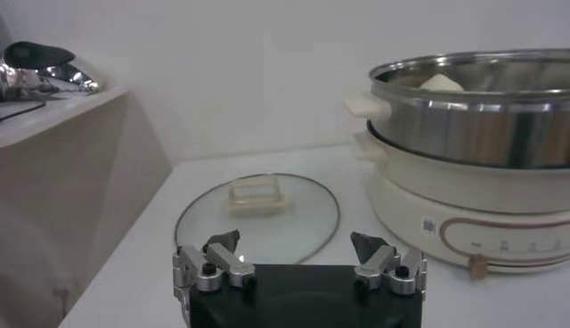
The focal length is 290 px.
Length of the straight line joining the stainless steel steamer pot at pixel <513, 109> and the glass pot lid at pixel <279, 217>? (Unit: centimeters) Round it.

35

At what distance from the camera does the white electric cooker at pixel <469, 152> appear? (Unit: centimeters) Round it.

29

